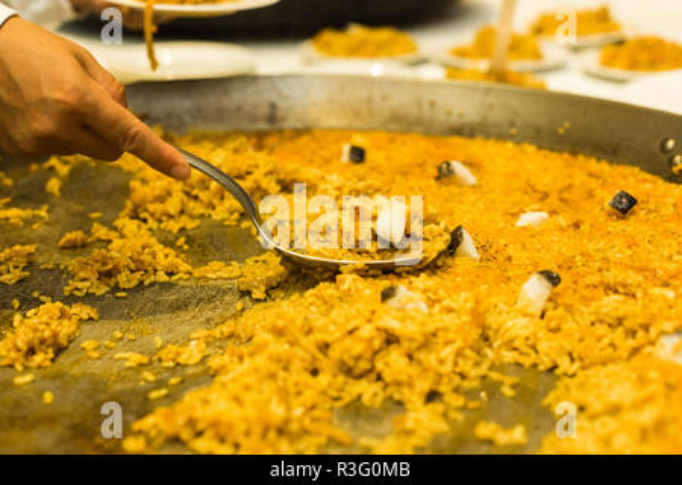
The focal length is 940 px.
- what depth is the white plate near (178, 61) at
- 103.3cm
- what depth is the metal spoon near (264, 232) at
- 72.0cm
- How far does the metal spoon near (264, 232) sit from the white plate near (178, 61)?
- 38.7cm
